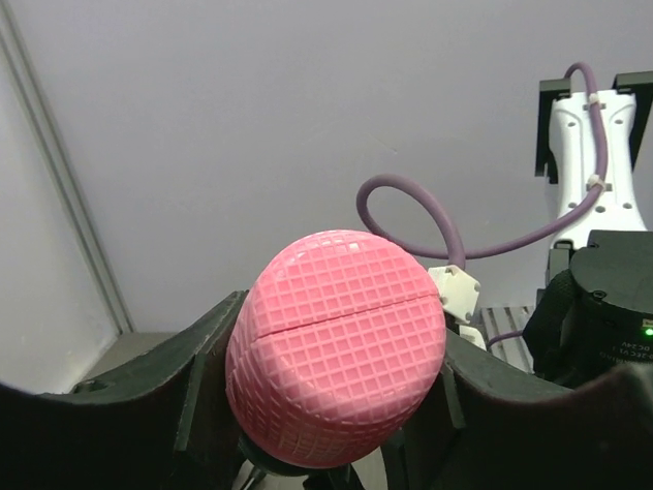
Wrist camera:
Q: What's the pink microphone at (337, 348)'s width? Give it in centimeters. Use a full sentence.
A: The pink microphone at (337, 348) measures 4.0 cm across.
